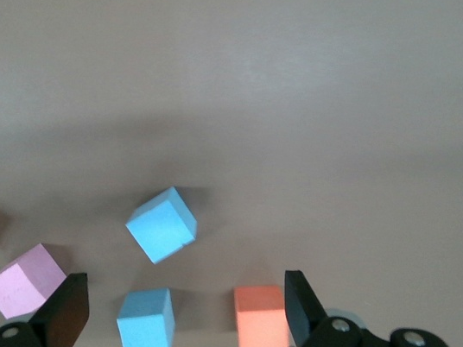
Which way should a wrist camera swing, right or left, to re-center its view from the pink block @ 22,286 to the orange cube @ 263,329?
right
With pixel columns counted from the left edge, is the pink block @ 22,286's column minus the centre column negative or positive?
negative
